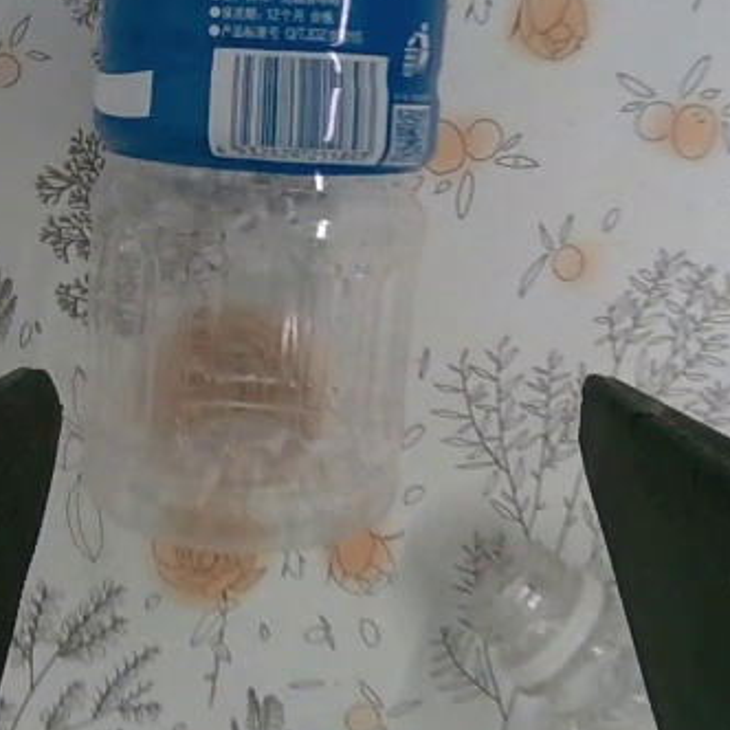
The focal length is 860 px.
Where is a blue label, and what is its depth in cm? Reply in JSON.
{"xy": [275, 12], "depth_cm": 13.7}
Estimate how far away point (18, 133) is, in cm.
19.8
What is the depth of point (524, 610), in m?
0.20
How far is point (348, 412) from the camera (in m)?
0.21
